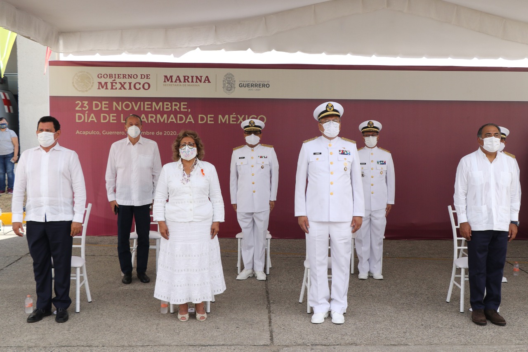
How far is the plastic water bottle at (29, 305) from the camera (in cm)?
405.1
